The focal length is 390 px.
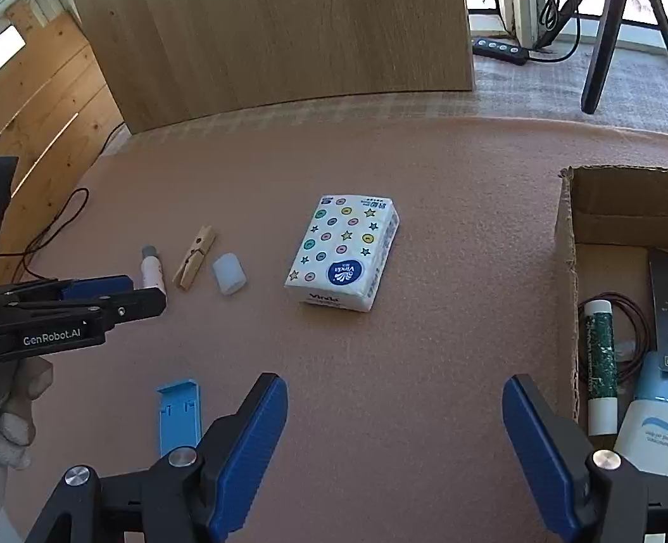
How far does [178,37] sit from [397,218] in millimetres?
389

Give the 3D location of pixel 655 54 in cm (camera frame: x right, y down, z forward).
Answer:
(36.5, -26.6, 28.9)

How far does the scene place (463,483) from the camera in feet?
0.56

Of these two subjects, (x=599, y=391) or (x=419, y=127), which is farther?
(x=419, y=127)

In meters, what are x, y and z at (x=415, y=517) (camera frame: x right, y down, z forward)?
(0.038, 0.127, 0.169)

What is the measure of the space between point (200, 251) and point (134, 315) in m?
0.11

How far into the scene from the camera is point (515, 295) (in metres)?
0.21

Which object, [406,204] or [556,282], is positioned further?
[406,204]

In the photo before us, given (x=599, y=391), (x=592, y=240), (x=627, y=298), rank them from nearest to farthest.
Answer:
(x=599, y=391) < (x=627, y=298) < (x=592, y=240)

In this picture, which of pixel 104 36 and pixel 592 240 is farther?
pixel 104 36

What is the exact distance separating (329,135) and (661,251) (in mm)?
300

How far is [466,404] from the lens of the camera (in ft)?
0.63

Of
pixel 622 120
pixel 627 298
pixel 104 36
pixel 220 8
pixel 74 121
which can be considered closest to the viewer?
pixel 627 298

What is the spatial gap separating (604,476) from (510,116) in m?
0.32

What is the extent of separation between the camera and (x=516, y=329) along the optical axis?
203 mm

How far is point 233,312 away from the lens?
11.20 inches

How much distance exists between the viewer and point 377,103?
1.218ft

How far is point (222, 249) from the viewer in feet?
1.07

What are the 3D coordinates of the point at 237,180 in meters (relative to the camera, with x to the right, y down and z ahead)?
(-0.097, -0.089, 0.375)

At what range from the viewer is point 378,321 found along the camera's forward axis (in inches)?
9.36

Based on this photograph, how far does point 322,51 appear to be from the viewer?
36.5cm

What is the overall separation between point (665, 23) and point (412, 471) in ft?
1.56

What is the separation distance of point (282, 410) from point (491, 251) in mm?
179
